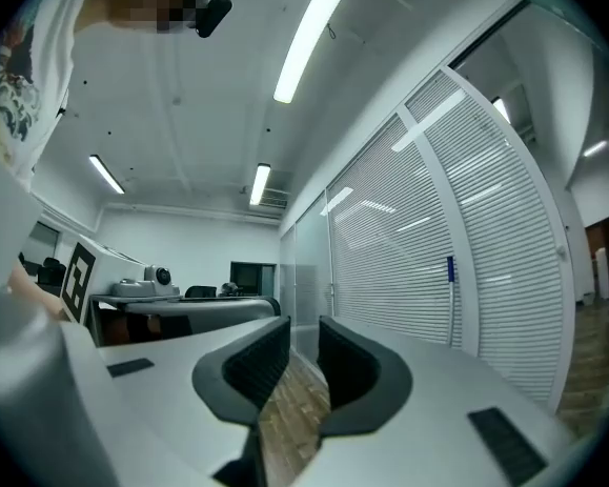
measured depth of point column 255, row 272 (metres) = 4.180
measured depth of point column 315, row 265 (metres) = 2.130
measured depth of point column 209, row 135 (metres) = 2.210
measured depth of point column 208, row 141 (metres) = 2.323
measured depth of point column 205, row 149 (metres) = 2.472
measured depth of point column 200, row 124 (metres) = 1.975
